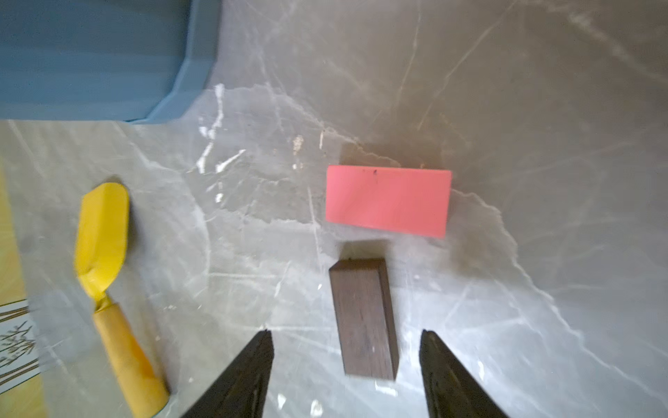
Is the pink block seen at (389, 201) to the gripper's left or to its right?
Right, judging by the image.

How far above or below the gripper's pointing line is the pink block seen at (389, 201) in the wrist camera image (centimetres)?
About 4.1 cm up.

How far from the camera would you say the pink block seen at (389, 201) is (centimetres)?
Somewhere near 11.2 cm.

